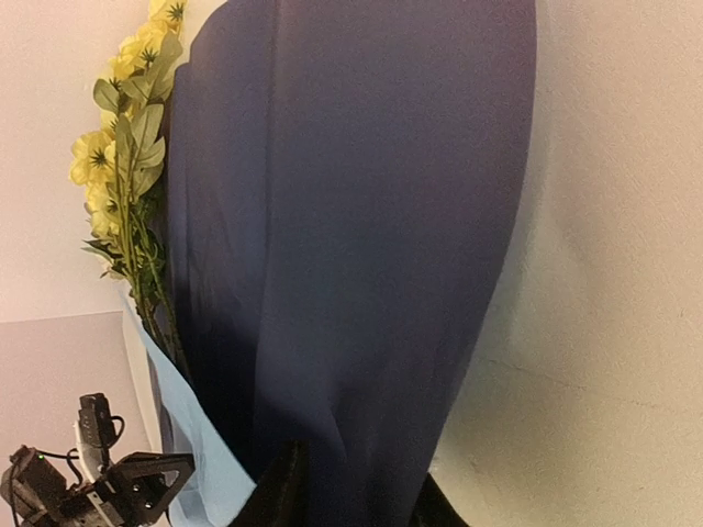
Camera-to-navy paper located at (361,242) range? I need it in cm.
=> 10.8
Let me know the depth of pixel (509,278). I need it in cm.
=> 7.9
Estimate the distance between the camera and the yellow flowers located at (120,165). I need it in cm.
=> 29.8
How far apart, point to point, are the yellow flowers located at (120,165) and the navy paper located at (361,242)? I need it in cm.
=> 29.5
